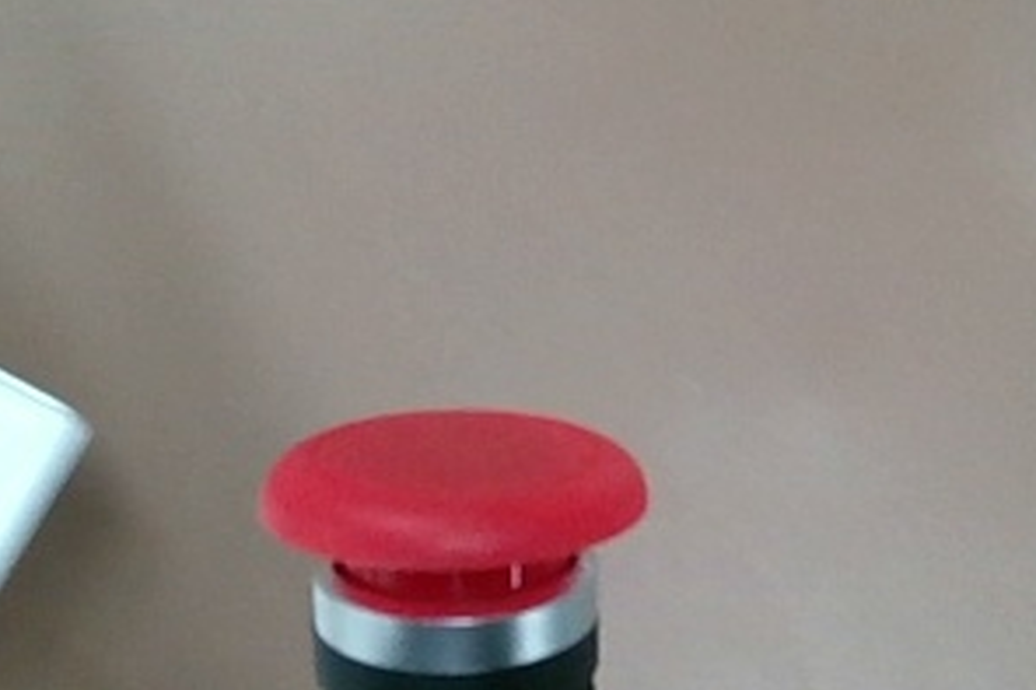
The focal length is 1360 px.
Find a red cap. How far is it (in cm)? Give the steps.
Position in the image: (453, 513)
Endpoints: (264, 513), (642, 513)
Size in the image = 642 - 264 = 378 px
True size ≈ 4.2 cm
Depth = focal length × true size / size in the image = 1360 × 4.2 / 378 = 15.1 cm
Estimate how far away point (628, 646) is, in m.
0.47
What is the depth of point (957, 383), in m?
0.49
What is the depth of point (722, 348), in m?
0.50
